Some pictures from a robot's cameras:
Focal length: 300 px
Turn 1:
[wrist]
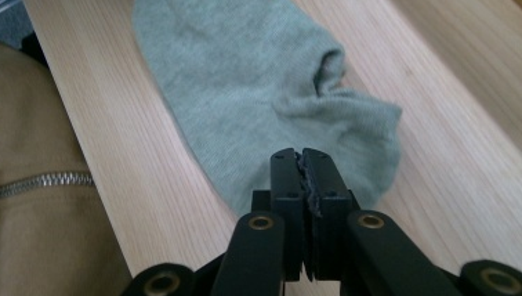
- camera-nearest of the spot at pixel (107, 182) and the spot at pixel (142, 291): spot at pixel (142, 291)
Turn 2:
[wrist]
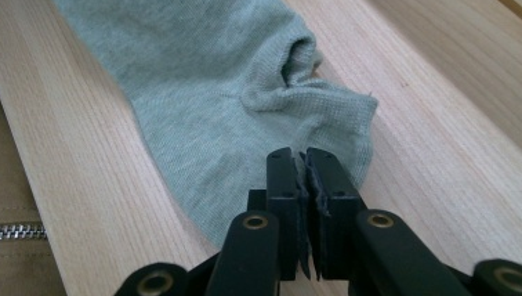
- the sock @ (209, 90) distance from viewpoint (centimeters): 12.7
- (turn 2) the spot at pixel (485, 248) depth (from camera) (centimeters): 10.0
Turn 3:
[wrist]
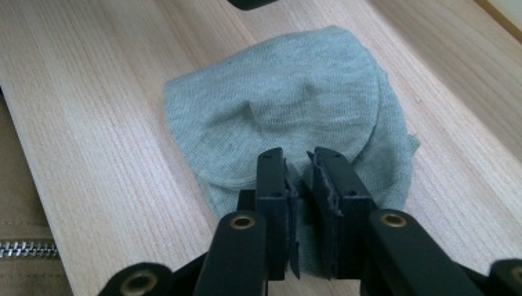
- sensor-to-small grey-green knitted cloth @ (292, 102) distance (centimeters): 9.4
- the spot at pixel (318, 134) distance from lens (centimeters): 9.6
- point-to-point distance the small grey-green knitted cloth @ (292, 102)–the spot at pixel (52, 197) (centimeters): 10.7
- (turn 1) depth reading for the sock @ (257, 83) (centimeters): 14.2
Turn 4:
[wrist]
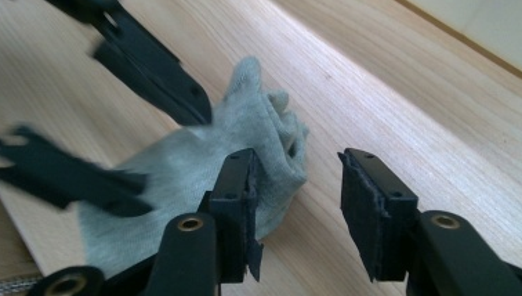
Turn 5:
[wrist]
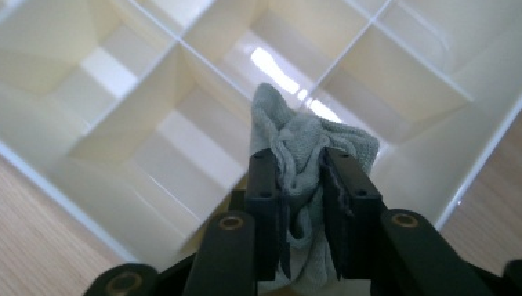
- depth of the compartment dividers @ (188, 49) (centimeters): 12.7
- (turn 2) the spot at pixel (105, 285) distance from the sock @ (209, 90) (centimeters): 8.7
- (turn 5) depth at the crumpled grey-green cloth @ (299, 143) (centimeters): 9.5
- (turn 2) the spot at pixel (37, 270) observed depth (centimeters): 13.6
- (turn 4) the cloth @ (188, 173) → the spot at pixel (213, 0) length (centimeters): 12.4
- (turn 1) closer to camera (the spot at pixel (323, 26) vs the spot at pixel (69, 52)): spot at pixel (323, 26)
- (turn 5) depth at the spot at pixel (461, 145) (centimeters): 11.1
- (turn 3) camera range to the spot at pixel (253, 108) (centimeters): 9.5
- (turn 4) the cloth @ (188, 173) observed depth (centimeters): 9.7
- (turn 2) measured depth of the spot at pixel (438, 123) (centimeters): 11.6
